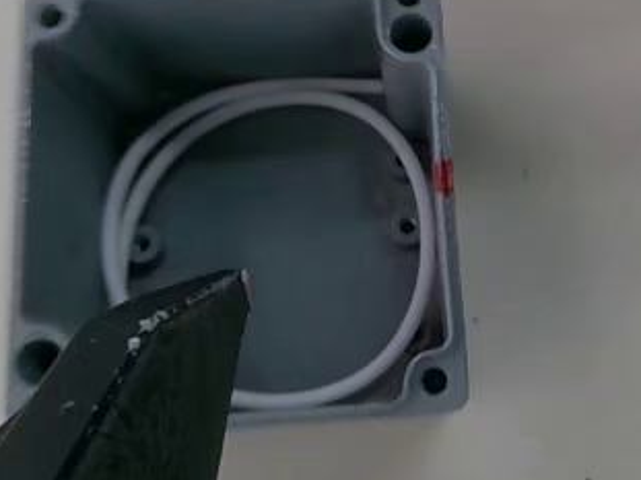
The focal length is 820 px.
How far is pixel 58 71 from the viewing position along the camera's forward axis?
0.561 ft

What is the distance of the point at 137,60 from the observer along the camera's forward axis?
0.182 m

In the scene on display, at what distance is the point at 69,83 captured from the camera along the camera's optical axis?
175 millimetres

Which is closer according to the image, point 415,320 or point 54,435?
point 54,435

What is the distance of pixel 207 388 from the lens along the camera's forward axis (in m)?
0.089

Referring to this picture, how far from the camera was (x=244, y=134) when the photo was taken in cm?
19.4

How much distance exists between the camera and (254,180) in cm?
19.1

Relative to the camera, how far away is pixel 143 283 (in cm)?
18.9

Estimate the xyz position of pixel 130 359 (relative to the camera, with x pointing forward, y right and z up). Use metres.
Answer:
(0.074, -0.016, -0.010)

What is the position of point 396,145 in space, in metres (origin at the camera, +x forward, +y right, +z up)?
(0.175, 0.017, 0.021)

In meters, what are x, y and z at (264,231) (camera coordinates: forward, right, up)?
(0.188, -0.012, 0.002)

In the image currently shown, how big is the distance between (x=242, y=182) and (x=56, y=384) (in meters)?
0.122

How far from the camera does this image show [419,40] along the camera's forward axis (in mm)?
159

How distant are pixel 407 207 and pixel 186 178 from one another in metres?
0.051

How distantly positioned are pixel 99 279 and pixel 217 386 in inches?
3.76

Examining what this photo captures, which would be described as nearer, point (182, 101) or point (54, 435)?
point (54, 435)

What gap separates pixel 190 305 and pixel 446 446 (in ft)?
0.362

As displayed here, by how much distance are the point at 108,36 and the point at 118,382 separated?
0.387ft

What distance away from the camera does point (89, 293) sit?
0.177 m

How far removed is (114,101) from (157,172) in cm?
1.8
